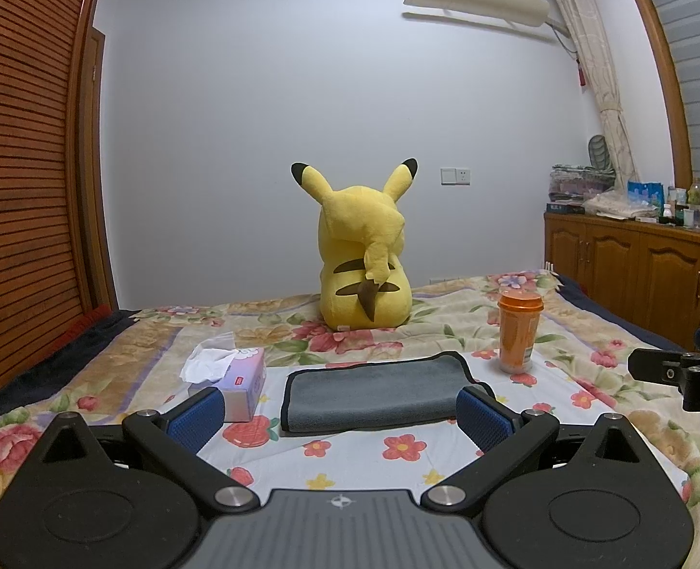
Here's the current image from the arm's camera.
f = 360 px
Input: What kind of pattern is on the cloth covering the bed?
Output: Floral
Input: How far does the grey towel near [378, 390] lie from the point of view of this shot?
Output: Roughly 54 centimeters from the viewpoint.
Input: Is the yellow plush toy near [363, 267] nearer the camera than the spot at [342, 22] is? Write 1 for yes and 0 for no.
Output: 1
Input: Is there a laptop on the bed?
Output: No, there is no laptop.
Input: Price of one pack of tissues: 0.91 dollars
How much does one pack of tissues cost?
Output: One pack of tissues costs 0.91 dollars.
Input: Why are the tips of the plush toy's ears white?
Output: They aren't white; they're black.
